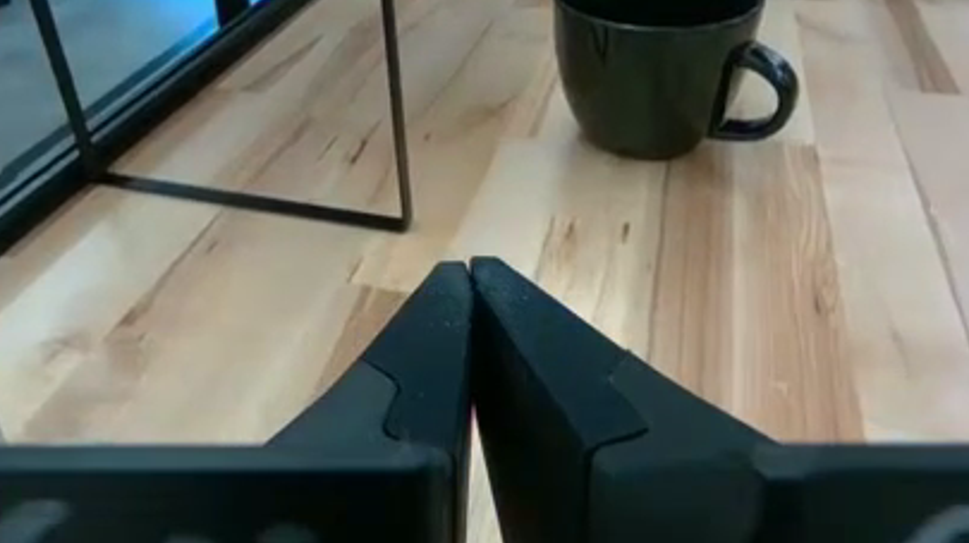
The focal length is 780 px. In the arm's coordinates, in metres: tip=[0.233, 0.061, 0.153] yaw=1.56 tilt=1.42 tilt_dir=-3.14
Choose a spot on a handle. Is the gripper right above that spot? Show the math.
Handle: pixel (754, 58)
Going straight down, the gripper lands: below the image
Gap right in the image ≈ 0.170 m
Gap up in the image ≈ 0.287 m
Image right, in the arm's axes = (cos(yaw), sin(yaw)) = (cos(1.56), sin(1.56)) = (0.011, 1.000)
Image up, in the arm's axes = (-sin(yaw), cos(yaw)) = (-1.000, 0.011)
Move = gap right × image right + gap up × image up = 0.170 × (0.011, 1.000) + 0.287 × (-1.000, 0.011) = (-0.285, 0.173) m
Target = tip + move = (0.233, 0.061) + (-0.285, 0.173) = (-0.052, 0.234) m
Length of the move = √((-0.285)² + 0.173²) = 0.333 m
Lined up (within 0.02 m)? 0.333 ≥ 0.02, so no
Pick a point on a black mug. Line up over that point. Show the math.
Black mug: pixel (649, 68)
Going straight down, the gripper lands: below the image
Gap right in the image ≈ 0.114 m
Gap up in the image ≈ 0.281 m
Image right, in the arm's axes = (cos(yaw), sin(yaw)) = (cos(1.56), sin(1.56)) = (0.011, 1.000)
Image up, in the arm's axes = (-sin(yaw), cos(yaw)) = (-1.000, 0.011)
Move = gap right × image right + gap up × image up = 0.114 × (0.011, 1.000) + 0.281 × (-1.000, 0.011) = (-0.280, 0.117) m
Target = tip + move = (0.233, 0.061) + (-0.280, 0.117) = (-0.047, 0.178) m
Length of the move = √((-0.280)² + 0.117²) = 0.303 m
Lined up to begin with (within 0.02 m)? 0.303 ≥ 0.02, so no
